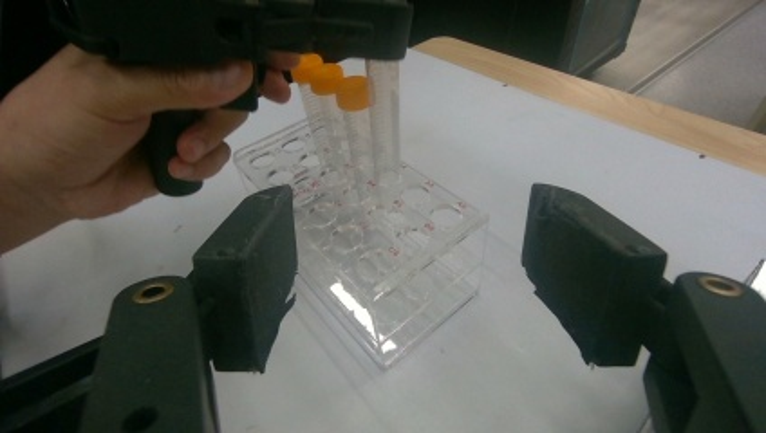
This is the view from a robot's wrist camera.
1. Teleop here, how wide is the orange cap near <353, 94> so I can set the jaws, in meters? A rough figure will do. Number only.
0.02
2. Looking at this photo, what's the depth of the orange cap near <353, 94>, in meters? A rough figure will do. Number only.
0.21
